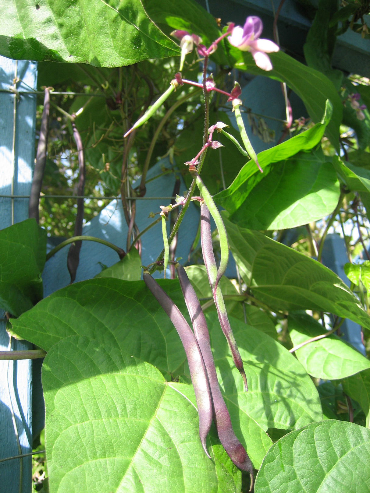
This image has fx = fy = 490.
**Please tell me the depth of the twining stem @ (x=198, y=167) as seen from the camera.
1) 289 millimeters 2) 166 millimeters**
1

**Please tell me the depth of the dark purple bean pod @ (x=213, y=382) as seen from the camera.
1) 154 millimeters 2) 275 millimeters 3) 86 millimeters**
2

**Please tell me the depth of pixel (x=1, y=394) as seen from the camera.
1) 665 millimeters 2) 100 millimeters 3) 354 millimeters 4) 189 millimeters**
3

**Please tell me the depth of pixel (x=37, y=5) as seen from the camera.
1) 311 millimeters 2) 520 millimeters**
1

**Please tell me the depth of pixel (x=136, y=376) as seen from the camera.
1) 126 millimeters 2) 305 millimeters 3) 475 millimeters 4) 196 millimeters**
2

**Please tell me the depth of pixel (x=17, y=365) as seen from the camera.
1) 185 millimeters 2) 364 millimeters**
2

